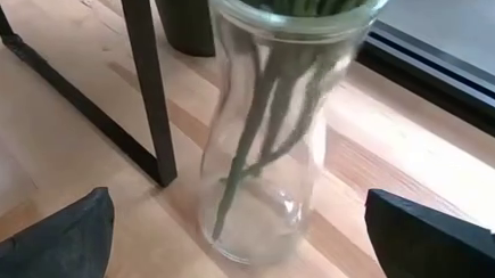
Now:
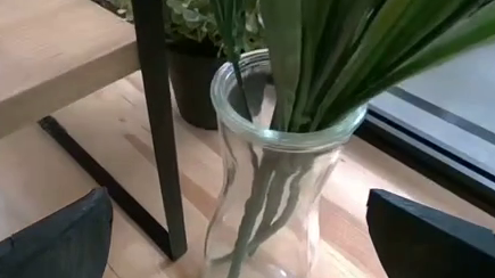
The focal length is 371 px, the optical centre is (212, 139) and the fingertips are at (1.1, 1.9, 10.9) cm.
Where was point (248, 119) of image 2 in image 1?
[249, 4]
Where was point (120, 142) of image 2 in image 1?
[103, 71]
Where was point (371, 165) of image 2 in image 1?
[372, 91]
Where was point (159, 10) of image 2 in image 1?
out of view
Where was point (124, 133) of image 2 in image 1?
[108, 62]
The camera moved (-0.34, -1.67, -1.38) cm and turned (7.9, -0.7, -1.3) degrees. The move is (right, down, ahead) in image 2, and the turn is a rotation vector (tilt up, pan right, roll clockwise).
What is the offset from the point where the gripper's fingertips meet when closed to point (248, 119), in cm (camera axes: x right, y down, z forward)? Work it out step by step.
In image 1: (249, 4)
Lens distortion: small
Without the rotation = (249, 4) rotated by (-7.9, 0.7, 1.3) degrees = (254, 60)
Shift in y = 60 − 119 = -59 px
Pixels from centre = 60 − 139 = -79 px
Depth = (focal length × move down − pixels from centre × move ahead) ÷ shift = (371 × (-1.67) − (-79) × (-1.38)) ÷ (-59) = (-619.57 − 109.02) ÷ (-59) = -728.59 ÷ (-59) = 12.3 cm
Right of the camera = (x − centre x) × depth ÷ focal length = (248 − 212) × 12.3 ÷ 371 = 1.2 cm
Down from the camera = (y − centre y) × depth ÷ focal length = (119 − 139) × 12.3 ÷ 371 = -0.7 cm
Offset = (right, down, depth) − fingertips = (1.2, -0.7, 12.3) − (1.1, 1.9, 10.9) = (0.1, -2.6, 1.4) cm
Between the fingers? no
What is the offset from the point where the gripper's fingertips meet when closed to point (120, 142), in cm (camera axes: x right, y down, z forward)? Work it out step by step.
In image 1: (103, 71)
Lens distortion: small, but the shift is too small to rely on once the turn is undone
Estimated depth ≈ 29.7 cm
Right of the camera = (x − centre x) × depth ÷ focal length = (120 − 212) × 29.7 ÷ 371 = -7.4 cm
Down from the camera = (y − centre y) × depth ÷ focal length = (142 − 139) × 29.7 ÷ 371 = 0.2 cm
Offset = (right, down, depth) − fingertips = (-7.4, 0.2, 29.7) − (1.1, 1.9, 10.9) = (-8.5, -1.7, 18.8) cm
Between the fingers? no
